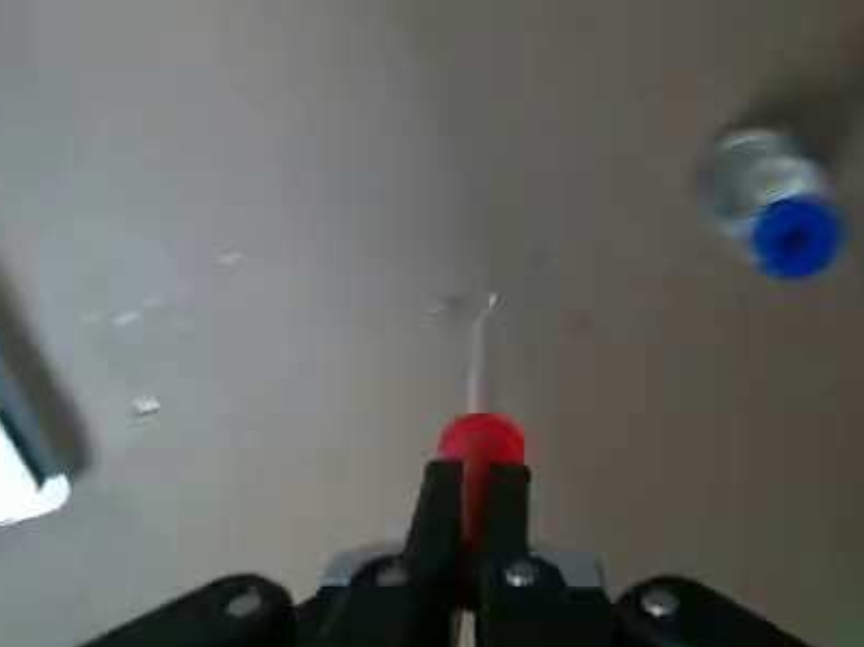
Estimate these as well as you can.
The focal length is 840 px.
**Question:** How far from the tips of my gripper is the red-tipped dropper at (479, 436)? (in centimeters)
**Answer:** I'd put it at 1.3cm.

